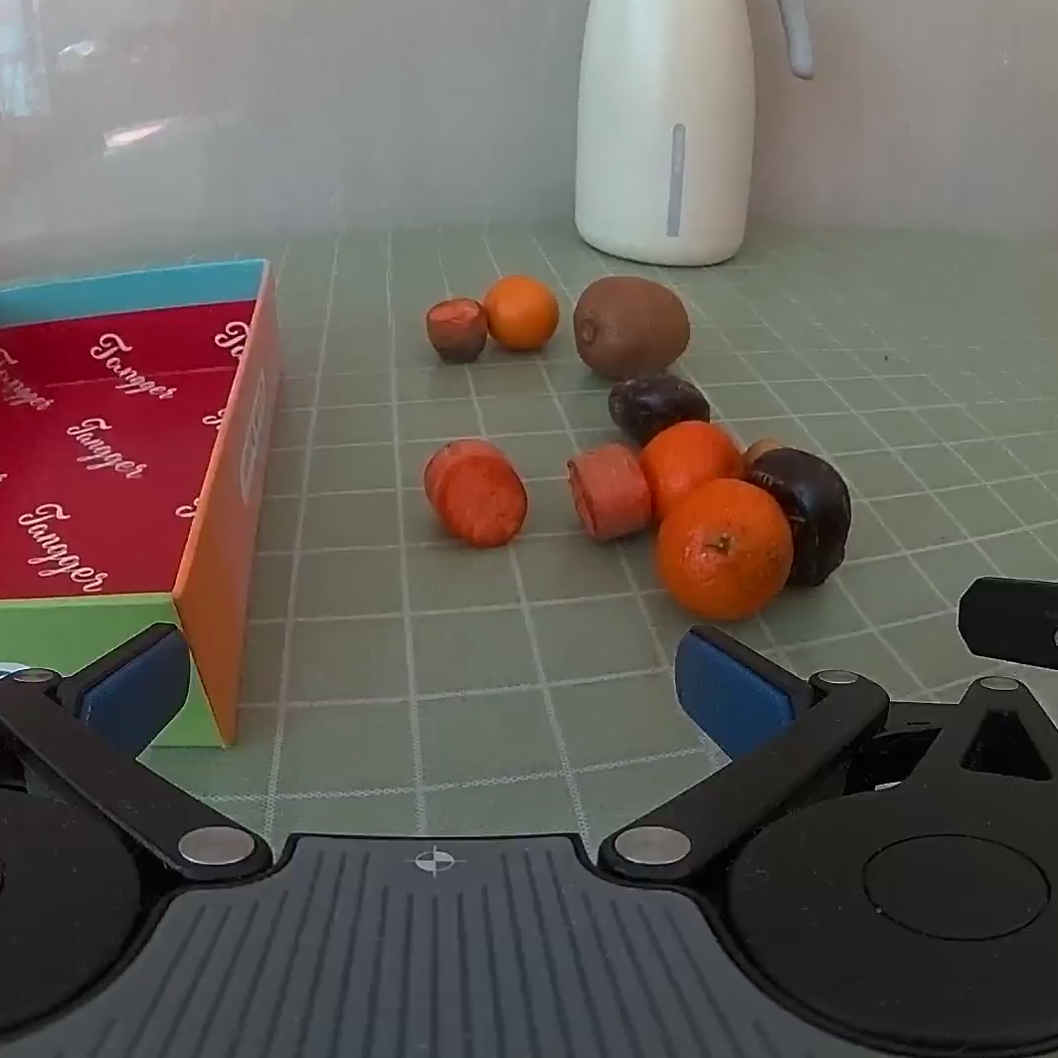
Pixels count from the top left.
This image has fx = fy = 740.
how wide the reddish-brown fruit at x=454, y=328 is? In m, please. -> 0.031 m.
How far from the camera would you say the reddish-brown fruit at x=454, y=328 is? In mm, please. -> 364 mm.
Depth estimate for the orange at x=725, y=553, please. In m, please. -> 0.205 m.
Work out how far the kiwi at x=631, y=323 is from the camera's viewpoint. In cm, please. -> 33.6 cm.
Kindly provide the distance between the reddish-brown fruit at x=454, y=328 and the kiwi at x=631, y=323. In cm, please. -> 8.7 cm.
